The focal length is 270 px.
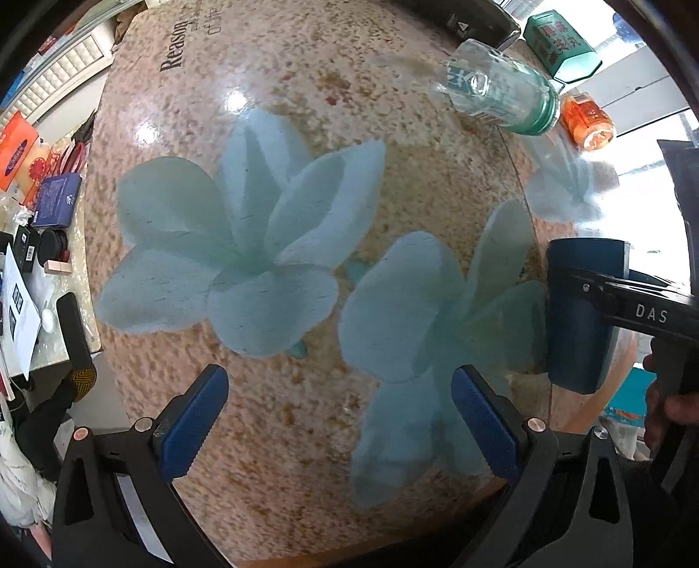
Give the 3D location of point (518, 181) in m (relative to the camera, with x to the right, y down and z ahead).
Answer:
(0.142, -0.089, 0.172)

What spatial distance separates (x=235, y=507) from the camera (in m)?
0.132

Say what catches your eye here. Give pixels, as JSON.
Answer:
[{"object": "cup", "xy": [577, 315]}, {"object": "green box", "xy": [559, 43]}]

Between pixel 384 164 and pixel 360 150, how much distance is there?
17 mm

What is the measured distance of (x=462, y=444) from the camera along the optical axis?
0.162m

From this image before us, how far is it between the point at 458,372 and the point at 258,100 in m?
0.192

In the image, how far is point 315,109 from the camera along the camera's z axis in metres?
0.142

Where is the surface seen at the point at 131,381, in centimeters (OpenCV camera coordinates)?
(-13.4, 5.7, 12.1)

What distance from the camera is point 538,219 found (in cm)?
17.6

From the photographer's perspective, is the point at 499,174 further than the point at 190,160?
Yes

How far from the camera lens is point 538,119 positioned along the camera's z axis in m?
0.128

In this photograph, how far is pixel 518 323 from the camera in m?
0.170

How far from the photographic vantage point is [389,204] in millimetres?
151

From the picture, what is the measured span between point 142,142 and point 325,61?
142mm

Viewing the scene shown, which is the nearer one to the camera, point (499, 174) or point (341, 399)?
point (341, 399)

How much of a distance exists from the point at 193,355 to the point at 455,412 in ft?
0.561

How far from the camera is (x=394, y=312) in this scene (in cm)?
15.1
